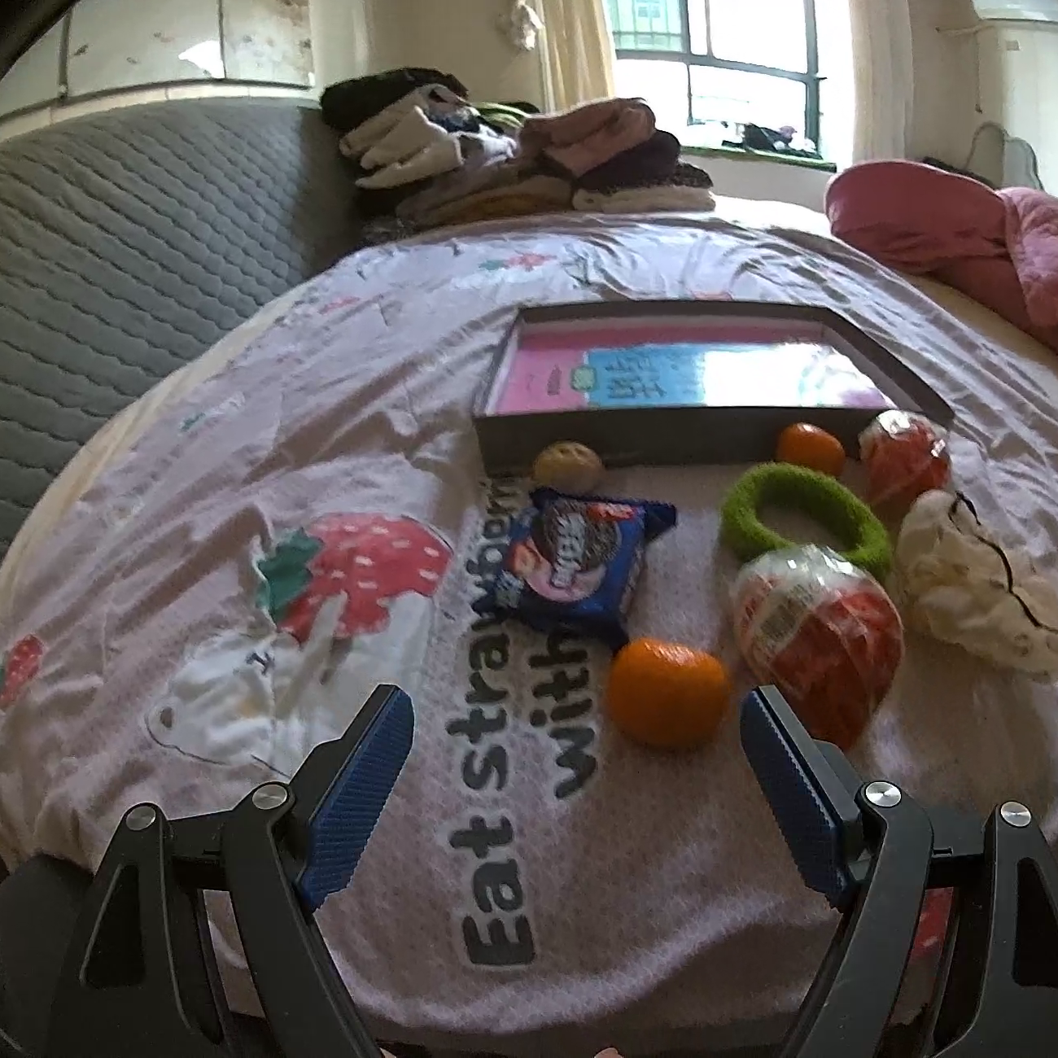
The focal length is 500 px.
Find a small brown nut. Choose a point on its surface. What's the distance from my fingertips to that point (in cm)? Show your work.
Where the fingertips would meet: pixel (580, 689), depth ≈ 13.1 cm
Small brown nut: pixel (566, 465), depth ≈ 24.4 cm
Forward = object depth − fingertip depth = 24.4 − 13.1 = 11.3 cm
Right of the fingertips ≈ -0.7 cm
Down from the fingertips ≈ -8.0 cm
Distance = √(forward² + right² + down²) = √(11.3² + (-0.7)² + (-8.0)²) = 13.9 cm
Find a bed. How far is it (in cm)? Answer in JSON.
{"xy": [181, 455], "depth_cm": 32.1}
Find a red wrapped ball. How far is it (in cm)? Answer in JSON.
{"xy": [818, 631], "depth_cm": 14.3}
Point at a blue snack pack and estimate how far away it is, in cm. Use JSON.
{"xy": [580, 561], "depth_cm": 19.6}
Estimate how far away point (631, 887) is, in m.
0.130
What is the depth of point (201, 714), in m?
0.168
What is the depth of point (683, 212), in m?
1.061
